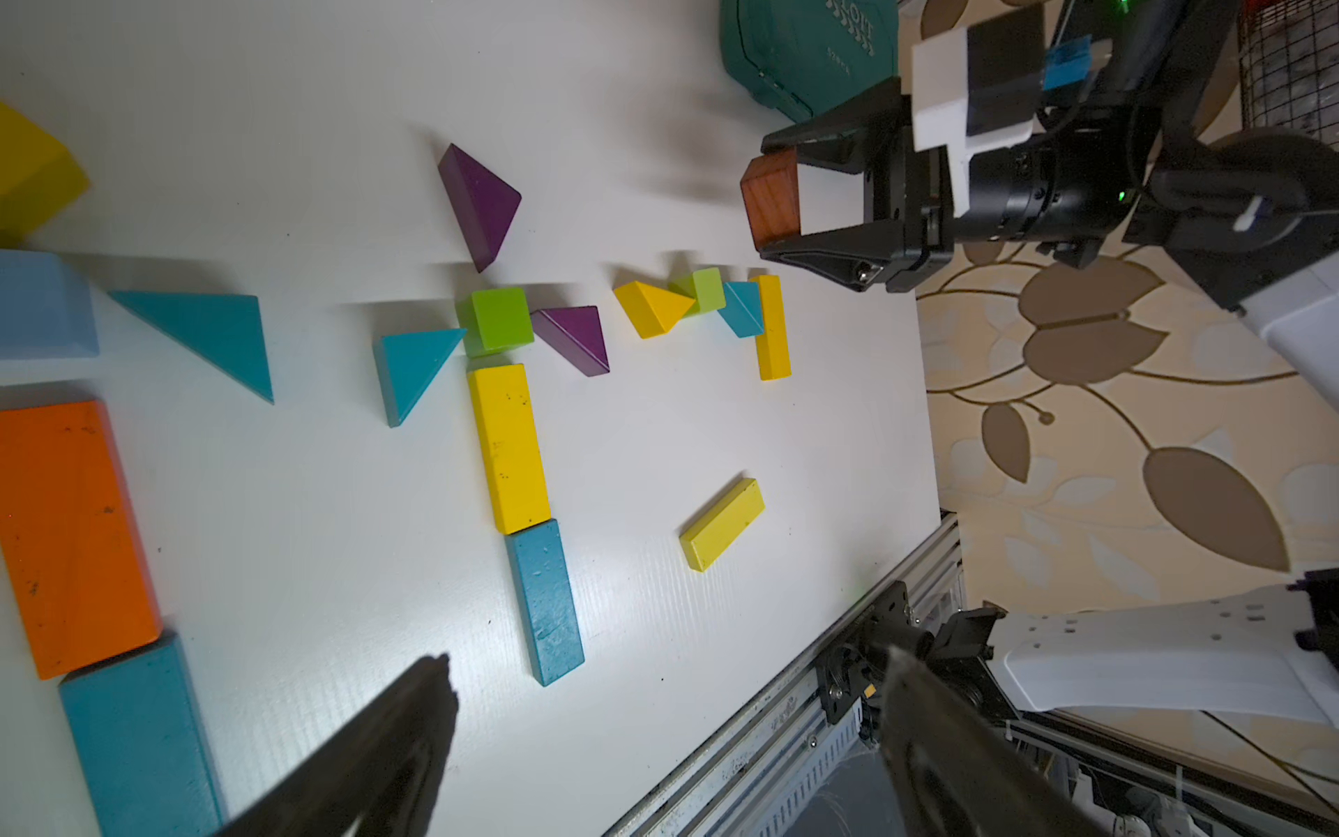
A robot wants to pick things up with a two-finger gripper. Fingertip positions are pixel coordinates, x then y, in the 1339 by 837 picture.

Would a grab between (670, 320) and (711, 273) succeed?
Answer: No

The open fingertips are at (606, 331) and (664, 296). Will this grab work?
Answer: No

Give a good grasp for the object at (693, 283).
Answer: [[658, 271], [673, 338]]

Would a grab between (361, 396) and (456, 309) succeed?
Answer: No

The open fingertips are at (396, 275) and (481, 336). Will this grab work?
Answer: No

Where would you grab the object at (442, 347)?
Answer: [[349, 333], [442, 395]]

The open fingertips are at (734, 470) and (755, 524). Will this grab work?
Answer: Yes

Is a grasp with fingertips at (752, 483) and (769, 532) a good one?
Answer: No

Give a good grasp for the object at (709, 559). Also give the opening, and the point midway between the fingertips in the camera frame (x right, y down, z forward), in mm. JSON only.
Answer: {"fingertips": [[718, 482], [741, 541]], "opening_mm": 57, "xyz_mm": [54, 77, 400]}

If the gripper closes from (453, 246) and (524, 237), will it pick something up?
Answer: Yes

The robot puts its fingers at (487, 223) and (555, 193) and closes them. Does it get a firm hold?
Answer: No

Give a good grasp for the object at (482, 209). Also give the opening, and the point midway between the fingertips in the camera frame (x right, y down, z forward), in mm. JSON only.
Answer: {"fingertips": [[408, 190], [534, 228]], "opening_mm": 69, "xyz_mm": [-110, -111, 268]}

